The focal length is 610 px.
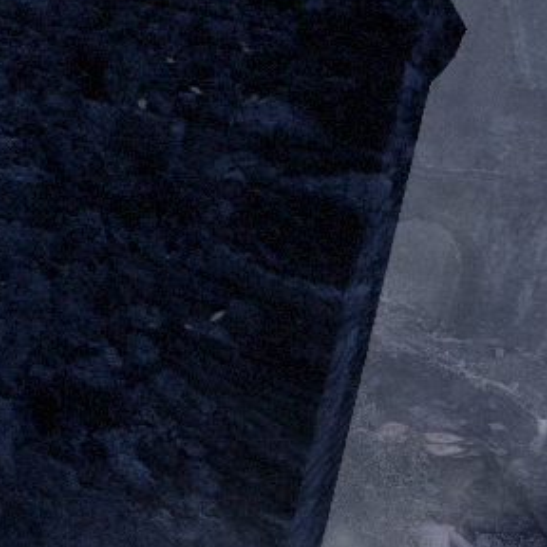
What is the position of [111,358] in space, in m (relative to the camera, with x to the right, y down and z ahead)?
(-0.71, 0.35, 2.72)

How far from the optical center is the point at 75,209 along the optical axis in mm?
2696

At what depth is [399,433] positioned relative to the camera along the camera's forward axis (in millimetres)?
9509

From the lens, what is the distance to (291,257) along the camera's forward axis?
2.33m

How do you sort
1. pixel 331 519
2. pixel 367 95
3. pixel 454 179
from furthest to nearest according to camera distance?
pixel 454 179 > pixel 331 519 > pixel 367 95

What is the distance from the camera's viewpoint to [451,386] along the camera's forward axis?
447 inches

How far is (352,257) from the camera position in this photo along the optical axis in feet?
7.35

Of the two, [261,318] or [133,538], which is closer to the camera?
[261,318]

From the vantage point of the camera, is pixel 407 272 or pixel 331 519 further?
pixel 407 272

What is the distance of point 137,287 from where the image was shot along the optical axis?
8.63 feet

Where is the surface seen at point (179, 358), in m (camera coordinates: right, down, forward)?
(-0.39, 0.33, 2.60)

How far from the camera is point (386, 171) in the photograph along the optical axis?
2.34m

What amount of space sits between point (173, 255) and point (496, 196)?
13419 mm

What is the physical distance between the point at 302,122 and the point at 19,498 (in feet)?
7.12

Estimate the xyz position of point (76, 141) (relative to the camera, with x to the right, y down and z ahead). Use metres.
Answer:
(-0.90, -0.60, 2.65)

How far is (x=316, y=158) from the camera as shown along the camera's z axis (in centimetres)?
223

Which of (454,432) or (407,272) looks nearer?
(454,432)

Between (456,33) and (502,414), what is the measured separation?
378 inches

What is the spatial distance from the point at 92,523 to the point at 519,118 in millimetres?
18634

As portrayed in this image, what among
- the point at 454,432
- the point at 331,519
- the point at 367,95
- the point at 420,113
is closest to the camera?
the point at 367,95

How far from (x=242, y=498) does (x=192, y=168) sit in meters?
1.30

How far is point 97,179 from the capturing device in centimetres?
264

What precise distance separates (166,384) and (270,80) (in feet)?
4.34
